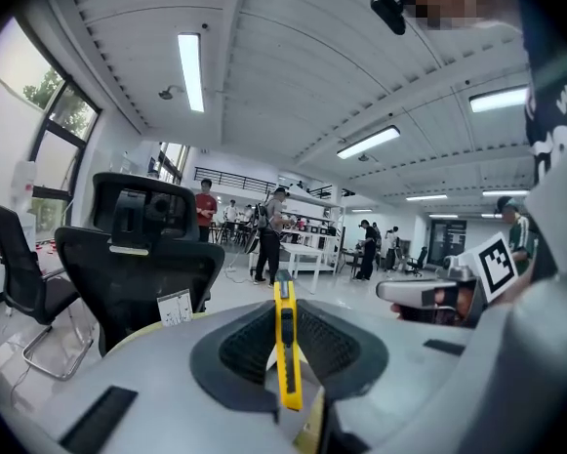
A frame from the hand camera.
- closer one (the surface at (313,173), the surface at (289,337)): The surface at (289,337)
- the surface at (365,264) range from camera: 3.6 metres
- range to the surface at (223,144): 3.0 metres
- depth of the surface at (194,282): 0.4 metres
